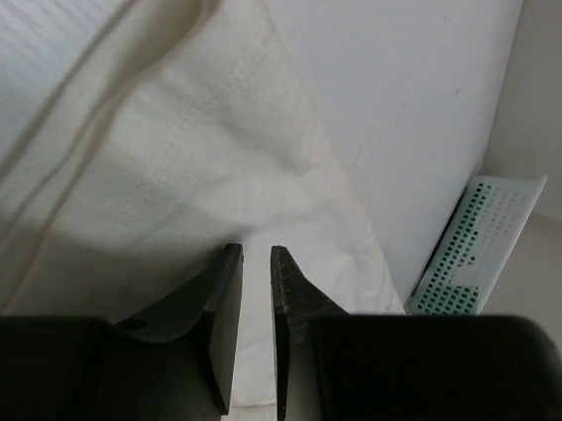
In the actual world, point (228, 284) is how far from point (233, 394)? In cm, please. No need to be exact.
13
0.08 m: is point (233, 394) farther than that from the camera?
yes
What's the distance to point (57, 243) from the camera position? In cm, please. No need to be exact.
9
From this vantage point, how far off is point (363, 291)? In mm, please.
335
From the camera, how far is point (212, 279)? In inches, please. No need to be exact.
4
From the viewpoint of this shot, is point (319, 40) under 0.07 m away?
no
